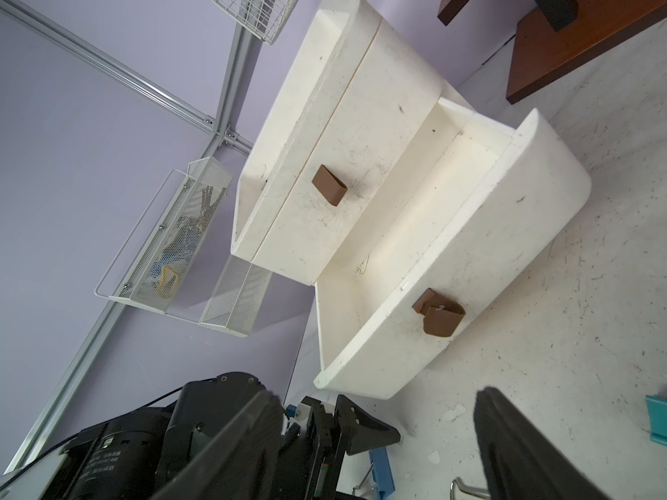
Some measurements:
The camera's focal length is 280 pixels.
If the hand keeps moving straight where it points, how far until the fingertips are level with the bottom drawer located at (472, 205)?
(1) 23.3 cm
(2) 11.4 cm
2

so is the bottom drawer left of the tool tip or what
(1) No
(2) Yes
1

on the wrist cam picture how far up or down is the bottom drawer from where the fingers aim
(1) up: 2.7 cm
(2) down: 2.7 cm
1

